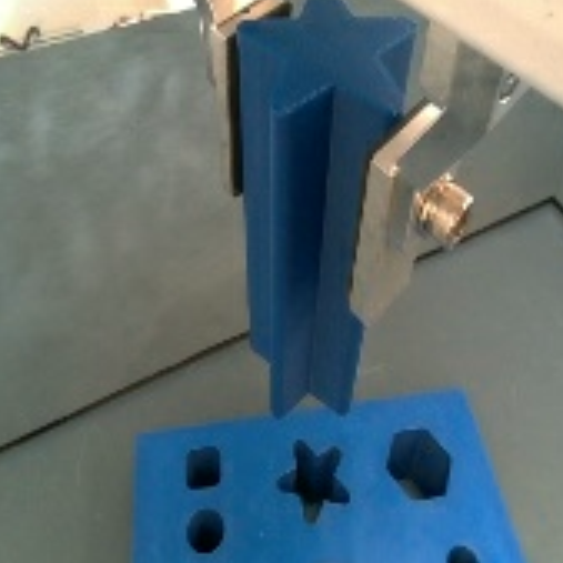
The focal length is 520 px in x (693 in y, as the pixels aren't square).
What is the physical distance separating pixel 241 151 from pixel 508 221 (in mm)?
484

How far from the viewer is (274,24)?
0.431 feet

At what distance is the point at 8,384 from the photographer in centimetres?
38.5

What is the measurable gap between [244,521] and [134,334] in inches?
6.48

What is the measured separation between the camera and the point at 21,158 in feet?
1.27

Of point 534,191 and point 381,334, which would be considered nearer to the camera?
point 381,334

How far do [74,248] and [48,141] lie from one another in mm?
62

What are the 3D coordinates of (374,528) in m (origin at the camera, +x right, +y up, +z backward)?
(0.057, -0.112, -0.309)

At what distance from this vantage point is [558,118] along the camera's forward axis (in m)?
0.56

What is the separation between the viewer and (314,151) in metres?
0.12

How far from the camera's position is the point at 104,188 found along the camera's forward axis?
409 millimetres

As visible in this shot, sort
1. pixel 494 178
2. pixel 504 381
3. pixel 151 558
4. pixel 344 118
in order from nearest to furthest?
pixel 344 118 → pixel 151 558 → pixel 504 381 → pixel 494 178

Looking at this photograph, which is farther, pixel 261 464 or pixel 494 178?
pixel 494 178

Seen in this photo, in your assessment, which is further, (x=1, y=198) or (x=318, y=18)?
(x=1, y=198)

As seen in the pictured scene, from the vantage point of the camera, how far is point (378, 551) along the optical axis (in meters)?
0.30

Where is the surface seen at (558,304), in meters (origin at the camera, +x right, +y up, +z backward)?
(0.260, -0.017, -0.490)

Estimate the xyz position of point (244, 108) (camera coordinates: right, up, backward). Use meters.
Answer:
(-0.009, 0.033, -0.135)

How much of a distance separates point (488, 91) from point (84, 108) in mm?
367

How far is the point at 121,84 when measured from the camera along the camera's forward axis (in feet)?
1.35

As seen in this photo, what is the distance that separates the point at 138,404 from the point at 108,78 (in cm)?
19.3

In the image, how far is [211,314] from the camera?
441mm

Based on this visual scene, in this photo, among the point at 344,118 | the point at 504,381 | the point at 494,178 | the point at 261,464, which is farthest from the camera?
the point at 494,178

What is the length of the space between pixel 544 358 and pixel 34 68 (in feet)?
1.47
